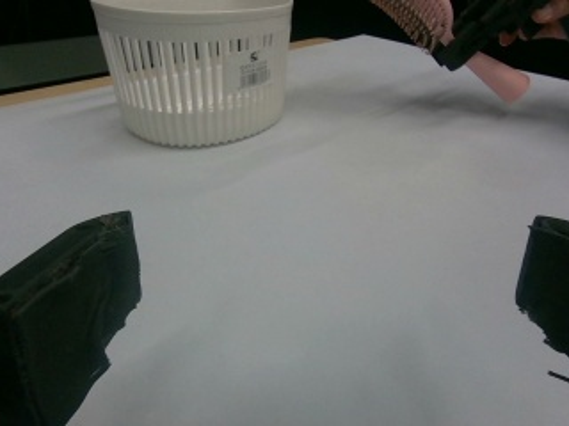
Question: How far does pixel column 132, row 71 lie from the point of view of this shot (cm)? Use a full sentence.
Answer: From the lens, pixel column 132, row 71 is about 28.5 centimeters away.

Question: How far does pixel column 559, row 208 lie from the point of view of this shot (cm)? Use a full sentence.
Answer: From the lens, pixel column 559, row 208 is about 26.8 centimeters away.

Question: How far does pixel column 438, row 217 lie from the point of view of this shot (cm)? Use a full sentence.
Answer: From the lens, pixel column 438, row 217 is about 25.2 centimeters away.

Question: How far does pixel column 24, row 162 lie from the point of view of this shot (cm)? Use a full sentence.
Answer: From the lens, pixel column 24, row 162 is about 29.0 centimeters away.

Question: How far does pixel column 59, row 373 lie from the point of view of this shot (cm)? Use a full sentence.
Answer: From the lens, pixel column 59, row 373 is about 6.2 centimeters away.

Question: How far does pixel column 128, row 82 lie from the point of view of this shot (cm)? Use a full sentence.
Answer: From the lens, pixel column 128, row 82 is about 29.3 centimeters away.

